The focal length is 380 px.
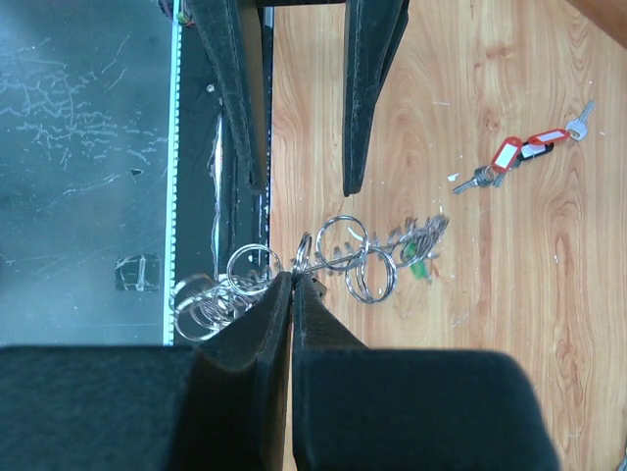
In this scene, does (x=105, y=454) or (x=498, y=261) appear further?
(x=498, y=261)

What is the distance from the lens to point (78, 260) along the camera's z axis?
0.481 m

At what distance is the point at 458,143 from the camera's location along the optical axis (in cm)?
47.2

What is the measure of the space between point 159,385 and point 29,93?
60.9 cm

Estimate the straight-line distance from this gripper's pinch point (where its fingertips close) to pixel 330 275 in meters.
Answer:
0.326

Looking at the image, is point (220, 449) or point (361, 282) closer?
point (220, 449)

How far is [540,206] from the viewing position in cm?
46.6

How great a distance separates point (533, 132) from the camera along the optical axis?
0.469 meters

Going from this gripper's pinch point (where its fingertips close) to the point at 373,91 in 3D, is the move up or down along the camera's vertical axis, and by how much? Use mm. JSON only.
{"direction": "up", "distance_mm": 60}

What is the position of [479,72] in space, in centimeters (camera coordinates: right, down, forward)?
(21.2, -20.1, 47.3)

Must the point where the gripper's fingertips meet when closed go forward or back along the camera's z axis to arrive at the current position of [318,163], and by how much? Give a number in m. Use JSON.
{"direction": "forward", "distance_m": 0.327}

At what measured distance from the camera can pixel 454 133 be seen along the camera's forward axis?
0.472 meters

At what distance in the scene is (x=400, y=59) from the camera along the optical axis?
477 millimetres

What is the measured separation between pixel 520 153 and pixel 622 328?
0.245 m

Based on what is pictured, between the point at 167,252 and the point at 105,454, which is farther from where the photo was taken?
the point at 167,252

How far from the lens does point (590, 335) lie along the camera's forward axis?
1.505 ft

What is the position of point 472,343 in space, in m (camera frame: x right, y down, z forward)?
(0.198, 0.135, 0.463)

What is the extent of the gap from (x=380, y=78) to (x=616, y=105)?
0.516 metres

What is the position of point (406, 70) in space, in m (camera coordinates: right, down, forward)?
(0.120, -0.204, 0.477)

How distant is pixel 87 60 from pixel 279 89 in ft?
0.833

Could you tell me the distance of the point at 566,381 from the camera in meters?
0.458

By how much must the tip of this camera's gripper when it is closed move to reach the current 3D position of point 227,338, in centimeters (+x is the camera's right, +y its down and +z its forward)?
(-1.2, 0.3, -6.5)

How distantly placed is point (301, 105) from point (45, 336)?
1.434 feet

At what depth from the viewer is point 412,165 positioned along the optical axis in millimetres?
473

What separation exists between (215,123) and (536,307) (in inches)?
18.05
